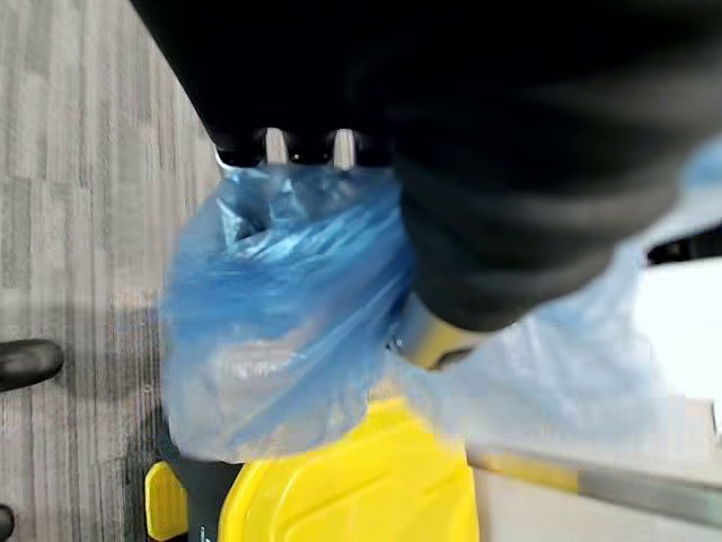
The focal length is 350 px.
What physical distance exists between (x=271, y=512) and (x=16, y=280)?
1.761 ft

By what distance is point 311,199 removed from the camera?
0.350 feet

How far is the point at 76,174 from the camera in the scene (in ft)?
1.861

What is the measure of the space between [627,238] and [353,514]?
330mm

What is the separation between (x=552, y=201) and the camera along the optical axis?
0.054 metres

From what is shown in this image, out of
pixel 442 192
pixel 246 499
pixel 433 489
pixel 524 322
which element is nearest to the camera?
pixel 442 192

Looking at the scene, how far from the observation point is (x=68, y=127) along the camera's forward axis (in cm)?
56.6

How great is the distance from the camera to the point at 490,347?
0.156 meters

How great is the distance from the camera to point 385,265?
101mm

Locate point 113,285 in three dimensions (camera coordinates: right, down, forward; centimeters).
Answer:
(-42.3, -1.1, 58.3)

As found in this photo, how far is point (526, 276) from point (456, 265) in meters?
0.013

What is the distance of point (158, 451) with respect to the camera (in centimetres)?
59.5

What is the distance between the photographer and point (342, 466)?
0.309 meters

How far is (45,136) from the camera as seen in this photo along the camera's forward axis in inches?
21.54

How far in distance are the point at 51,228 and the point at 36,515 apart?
42.2 cm

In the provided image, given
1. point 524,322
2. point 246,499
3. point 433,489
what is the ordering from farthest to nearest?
point 433,489 → point 246,499 → point 524,322

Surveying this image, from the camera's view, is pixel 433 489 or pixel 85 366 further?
pixel 85 366

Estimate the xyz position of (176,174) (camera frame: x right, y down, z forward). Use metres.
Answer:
(-0.361, -0.220, 0.660)

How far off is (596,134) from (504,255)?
0.075ft

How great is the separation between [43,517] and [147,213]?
1.598 feet

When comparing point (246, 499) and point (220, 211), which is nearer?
point (220, 211)

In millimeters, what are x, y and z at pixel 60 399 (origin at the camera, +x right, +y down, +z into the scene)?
(-464, 161, 527)

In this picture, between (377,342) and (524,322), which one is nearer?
(377,342)
